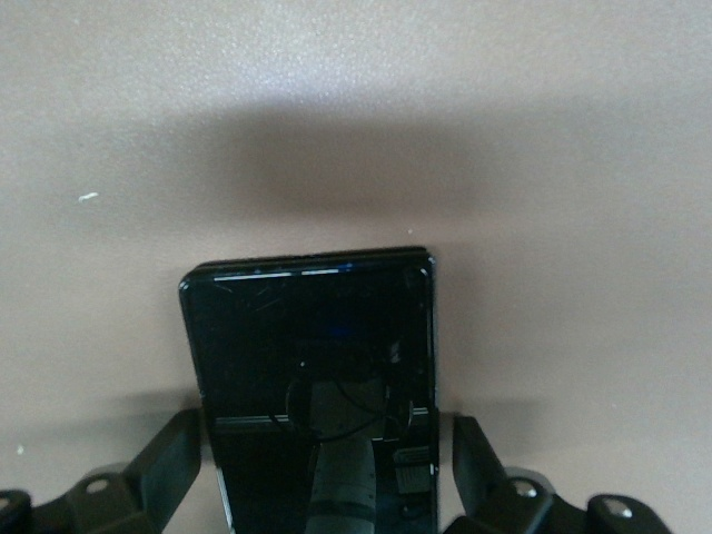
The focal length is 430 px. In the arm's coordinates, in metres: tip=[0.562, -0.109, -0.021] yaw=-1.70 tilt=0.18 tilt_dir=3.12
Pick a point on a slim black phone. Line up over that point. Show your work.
Slim black phone: at (313, 347)
Where the gripper would land: (330, 425)
Gap right in the picture ≈ -0.002 m
Gap up in the picture ≈ 0.047 m
Picture right, in the arm's axes = (cos(yaw), sin(yaw)) = (cos(-1.70), sin(-1.70)) = (-0.129, -0.992)
Picture up, in the arm's axes = (-sin(yaw), cos(yaw)) = (0.992, -0.129)
Move = gap right * picture right + gap up * picture up = -0.002 * (-0.129, -0.992) + 0.047 * (0.992, -0.129) = (0.047, -0.004) m
Goal = tip + move = (0.562, -0.109) + (0.047, -0.004) = (0.609, -0.113) m
Length of the move = sqrt(0.047^2 + (-0.004)^2) = 0.047 m
Already lined up (within 0.02 m)? 0.047 >= 0.02, so no
